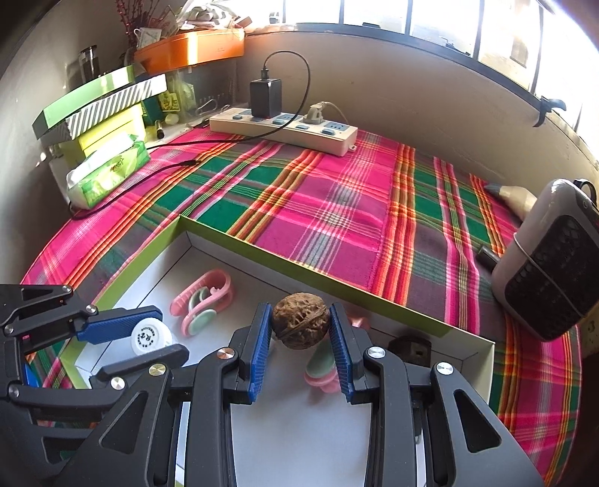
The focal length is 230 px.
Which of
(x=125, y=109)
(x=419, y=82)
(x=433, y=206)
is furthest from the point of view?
(x=419, y=82)

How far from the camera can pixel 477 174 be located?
0.352m

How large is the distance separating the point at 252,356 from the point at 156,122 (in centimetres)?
57.5

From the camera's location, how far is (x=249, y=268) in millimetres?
158

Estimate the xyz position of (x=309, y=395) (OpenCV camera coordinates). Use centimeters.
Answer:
(0.7, 8.3, 11.5)

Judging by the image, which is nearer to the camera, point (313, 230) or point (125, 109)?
point (313, 230)

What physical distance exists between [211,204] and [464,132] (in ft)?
1.520

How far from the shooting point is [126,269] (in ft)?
0.407

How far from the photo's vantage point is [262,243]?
18.7 cm

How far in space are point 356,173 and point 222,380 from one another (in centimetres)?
26.5

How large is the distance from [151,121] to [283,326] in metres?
0.590

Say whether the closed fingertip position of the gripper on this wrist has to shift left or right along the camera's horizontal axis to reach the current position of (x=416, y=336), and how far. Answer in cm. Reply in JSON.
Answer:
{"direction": "right", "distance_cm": 7.0}

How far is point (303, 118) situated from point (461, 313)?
35.2 cm

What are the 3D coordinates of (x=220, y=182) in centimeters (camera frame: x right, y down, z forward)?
(-8.9, -7.9, 24.7)

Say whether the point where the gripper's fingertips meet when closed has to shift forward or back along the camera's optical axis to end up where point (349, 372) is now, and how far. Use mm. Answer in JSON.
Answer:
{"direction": "back", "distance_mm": 58}

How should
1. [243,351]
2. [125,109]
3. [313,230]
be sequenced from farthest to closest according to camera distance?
[125,109] > [313,230] > [243,351]

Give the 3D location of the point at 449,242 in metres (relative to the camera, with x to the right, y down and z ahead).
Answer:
(0.152, -0.009, 0.196)

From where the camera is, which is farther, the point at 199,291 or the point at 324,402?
the point at 199,291

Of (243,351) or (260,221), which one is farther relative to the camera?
(260,221)

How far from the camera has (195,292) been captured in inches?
5.54

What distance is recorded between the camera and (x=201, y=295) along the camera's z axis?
5.52 inches

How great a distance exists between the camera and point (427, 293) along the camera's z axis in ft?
0.532

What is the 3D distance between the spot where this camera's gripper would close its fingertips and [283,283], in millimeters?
29

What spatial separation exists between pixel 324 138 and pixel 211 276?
0.795 ft

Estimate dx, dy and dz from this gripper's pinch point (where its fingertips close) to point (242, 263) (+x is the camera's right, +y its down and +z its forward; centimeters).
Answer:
(-4.1, -2.8, 3.0)

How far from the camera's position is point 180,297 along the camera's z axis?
134mm

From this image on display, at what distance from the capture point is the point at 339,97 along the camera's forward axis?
40.4cm
